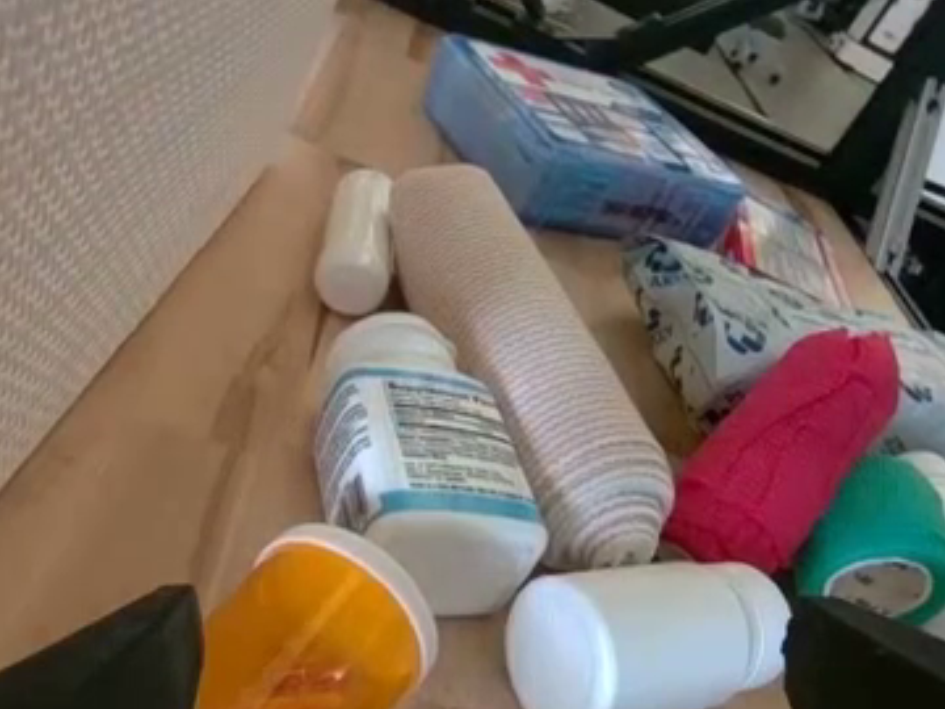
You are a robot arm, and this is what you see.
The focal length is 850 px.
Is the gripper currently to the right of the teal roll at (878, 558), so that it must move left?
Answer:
no
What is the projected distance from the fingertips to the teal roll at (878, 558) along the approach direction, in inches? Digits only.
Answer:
5.9
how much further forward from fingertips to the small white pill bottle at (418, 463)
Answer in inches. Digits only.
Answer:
4.2
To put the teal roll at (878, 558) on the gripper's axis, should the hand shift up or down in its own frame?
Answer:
down
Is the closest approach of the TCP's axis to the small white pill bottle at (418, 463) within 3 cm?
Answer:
yes
